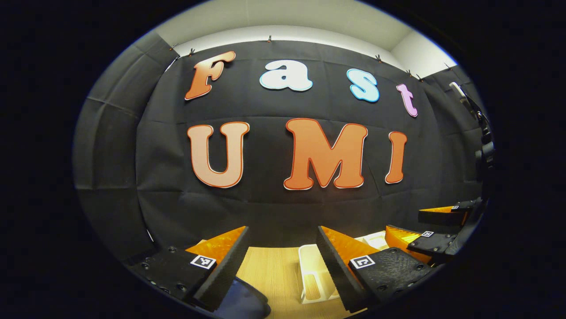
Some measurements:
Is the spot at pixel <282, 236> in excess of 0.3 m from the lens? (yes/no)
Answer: Yes.
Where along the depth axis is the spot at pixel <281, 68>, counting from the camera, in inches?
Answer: It's 19.6 in away.
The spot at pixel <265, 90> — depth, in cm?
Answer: About 50.0 cm from the camera.
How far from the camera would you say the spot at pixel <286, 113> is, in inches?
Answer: I'd estimate 20.3 in.
